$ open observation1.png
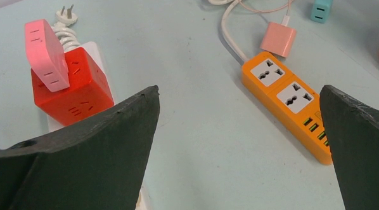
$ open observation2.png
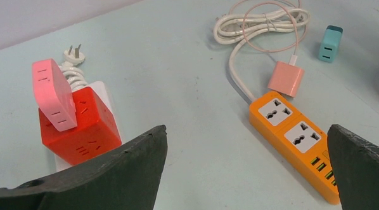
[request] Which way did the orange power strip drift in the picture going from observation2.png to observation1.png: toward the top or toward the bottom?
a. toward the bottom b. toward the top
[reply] b.
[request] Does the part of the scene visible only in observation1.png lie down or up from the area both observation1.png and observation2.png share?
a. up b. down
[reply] b.
